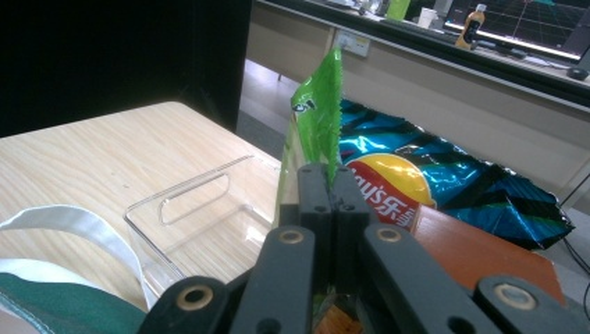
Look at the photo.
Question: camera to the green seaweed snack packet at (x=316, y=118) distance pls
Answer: About 12.8 cm.

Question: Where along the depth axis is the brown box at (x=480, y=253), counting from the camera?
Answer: About 10.9 cm.

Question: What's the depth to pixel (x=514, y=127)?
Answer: About 117.7 cm.

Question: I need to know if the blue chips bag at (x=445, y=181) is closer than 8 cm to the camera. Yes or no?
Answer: No.

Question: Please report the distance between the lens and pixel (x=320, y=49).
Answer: About 153.0 cm.

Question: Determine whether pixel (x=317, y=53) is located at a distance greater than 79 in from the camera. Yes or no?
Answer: No.

